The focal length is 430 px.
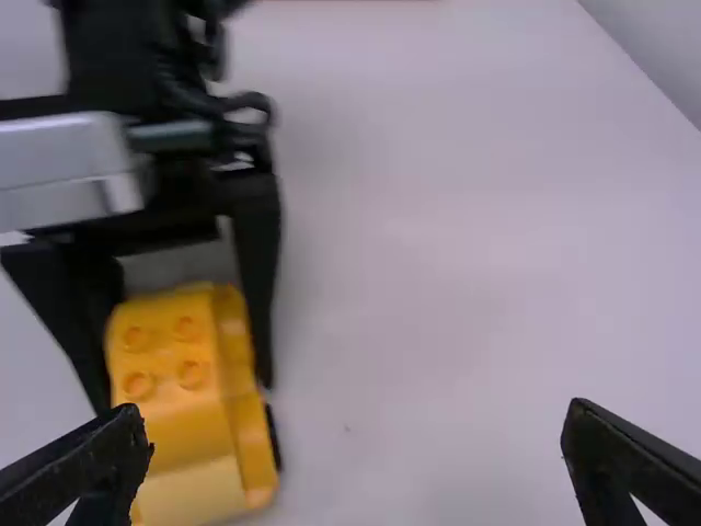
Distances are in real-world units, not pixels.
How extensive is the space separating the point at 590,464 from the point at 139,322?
0.14 m

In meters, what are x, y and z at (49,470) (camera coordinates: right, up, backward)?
(-0.047, -0.032, -0.067)

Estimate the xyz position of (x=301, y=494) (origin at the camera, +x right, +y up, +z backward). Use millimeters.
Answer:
(-20, -92, -172)

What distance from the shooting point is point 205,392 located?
0.14 metres

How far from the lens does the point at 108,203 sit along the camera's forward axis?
4.21 inches

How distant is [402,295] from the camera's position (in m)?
0.23

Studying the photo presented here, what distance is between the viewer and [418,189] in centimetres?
26.9

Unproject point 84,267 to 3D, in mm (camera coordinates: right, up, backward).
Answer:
(-103, 0, -164)

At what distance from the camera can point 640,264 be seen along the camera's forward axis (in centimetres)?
25.2

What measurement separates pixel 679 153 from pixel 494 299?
208 mm

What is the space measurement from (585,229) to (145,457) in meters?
0.26

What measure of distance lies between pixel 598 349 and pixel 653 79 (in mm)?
300

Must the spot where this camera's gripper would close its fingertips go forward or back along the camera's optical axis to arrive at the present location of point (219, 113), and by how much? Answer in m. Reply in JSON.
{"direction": "forward", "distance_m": 0.034}

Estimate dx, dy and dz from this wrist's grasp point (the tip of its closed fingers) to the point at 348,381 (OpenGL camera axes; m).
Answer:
(-0.002, -0.018, -0.104)

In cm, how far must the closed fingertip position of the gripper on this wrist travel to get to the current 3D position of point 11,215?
9.5

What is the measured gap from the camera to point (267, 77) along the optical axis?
0.32 metres

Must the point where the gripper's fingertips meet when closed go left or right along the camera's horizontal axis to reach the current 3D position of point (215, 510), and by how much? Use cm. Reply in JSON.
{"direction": "left", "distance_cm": 4.9}

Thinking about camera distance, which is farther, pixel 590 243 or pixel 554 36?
pixel 554 36

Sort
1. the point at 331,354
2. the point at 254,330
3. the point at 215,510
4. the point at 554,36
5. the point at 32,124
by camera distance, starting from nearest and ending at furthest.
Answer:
the point at 32,124
the point at 215,510
the point at 254,330
the point at 331,354
the point at 554,36

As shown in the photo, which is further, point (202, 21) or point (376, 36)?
point (376, 36)

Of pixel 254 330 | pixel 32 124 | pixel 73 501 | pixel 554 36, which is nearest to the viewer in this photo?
pixel 73 501

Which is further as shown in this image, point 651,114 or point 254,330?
point 651,114

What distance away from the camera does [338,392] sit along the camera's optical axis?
196mm

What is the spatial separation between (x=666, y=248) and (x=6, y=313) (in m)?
0.36

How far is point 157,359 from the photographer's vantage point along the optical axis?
0.15 m

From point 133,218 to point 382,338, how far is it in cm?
12.2

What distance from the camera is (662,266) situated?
0.25m
